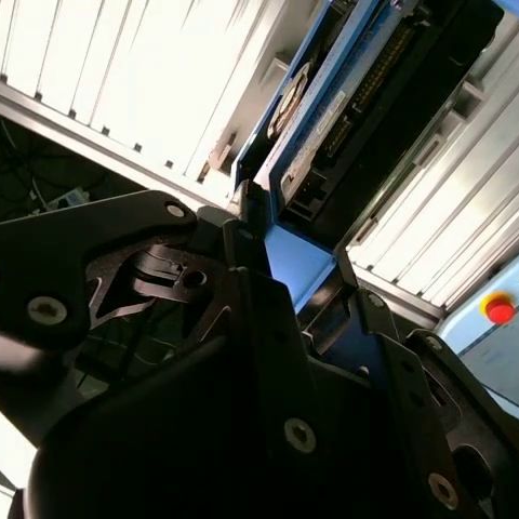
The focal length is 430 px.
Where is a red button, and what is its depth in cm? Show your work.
Position in the image: (497, 309)
Endpoints: (488, 294), (508, 319)
Apparent span = sqrt((508 - 488)^2 + (319 - 294)^2) = 32 px
Physical span: about 3.6 cm
Depth = focal length * physical span / apparent span = 430 * 3.6 / 32 = 48.4 cm
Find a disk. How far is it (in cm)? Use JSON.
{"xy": [378, 98], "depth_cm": 12.2}
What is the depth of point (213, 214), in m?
0.128
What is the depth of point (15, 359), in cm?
6.6
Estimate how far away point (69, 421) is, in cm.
6.1
